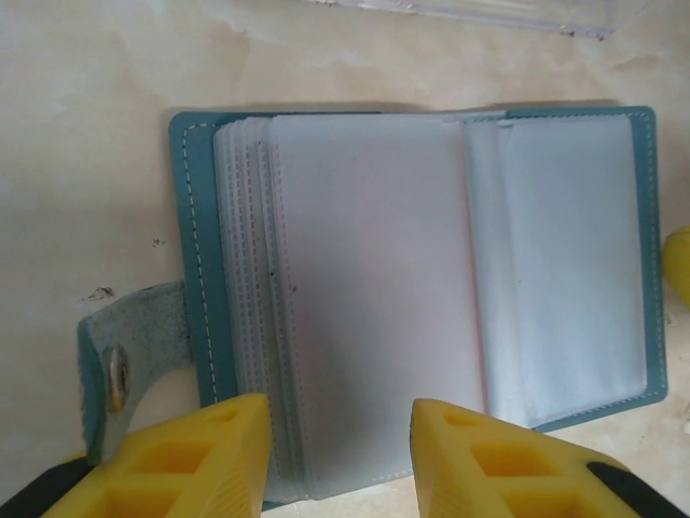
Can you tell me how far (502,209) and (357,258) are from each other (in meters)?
0.05

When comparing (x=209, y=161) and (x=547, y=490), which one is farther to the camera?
(x=209, y=161)

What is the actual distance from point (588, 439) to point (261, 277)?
0.429 feet

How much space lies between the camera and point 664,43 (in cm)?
16.3

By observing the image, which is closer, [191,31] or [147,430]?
[147,430]

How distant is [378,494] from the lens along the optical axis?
0.406 ft

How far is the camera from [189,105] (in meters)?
0.11

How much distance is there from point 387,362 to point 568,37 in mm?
131

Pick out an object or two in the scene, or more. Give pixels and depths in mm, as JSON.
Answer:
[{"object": "strap", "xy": [135, 345], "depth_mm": 93}, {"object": "card holder", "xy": [421, 313], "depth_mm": 117}, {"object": "metal snap", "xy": [116, 372], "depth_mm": 74}]

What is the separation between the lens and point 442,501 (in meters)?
0.07

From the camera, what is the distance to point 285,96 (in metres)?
0.12

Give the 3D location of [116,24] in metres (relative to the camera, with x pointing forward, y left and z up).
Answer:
(0.103, 0.054, 0.059)

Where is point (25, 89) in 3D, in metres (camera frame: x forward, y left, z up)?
(0.097, 0.073, 0.040)

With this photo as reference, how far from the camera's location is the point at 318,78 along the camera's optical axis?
11.9 centimetres

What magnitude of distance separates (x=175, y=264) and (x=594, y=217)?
0.13 m

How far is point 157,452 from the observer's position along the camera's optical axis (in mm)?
70

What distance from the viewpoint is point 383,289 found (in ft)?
0.37
